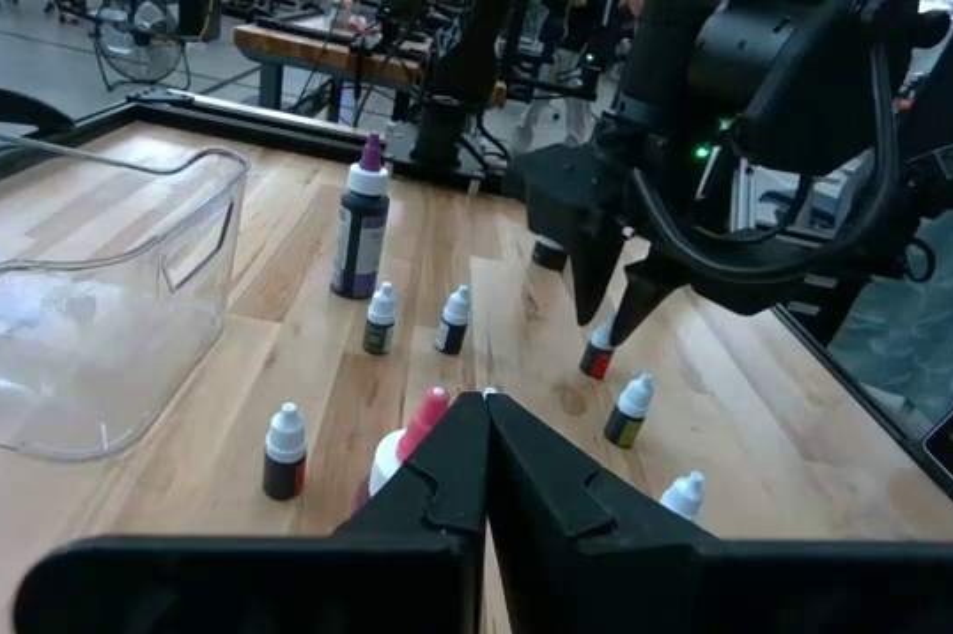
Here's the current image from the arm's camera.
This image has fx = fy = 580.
1. What is the distance that the fingertips are from the purple bottle at x=362, y=215? Use centimetres.
Approximately 31.0 centimetres.
2. Measured only along the gripper's pointing direction, how far away from the fingertips is the small bottle at x=626, y=418? Use centimetres.
It's 20.1 centimetres.
3. Does the TCP fall short of the white cap at x=287, y=424 after 20 centimetres along its heading? Write 1 for yes and 0 for no.
0
4. left or right for the white cap at x=287, y=424
For the white cap at x=287, y=424, it's left.
5. vertical offset of the white cap at x=287, y=424 from the tool axis in the gripper frame? Use centimetres.
Target offset 6.9 centimetres down.
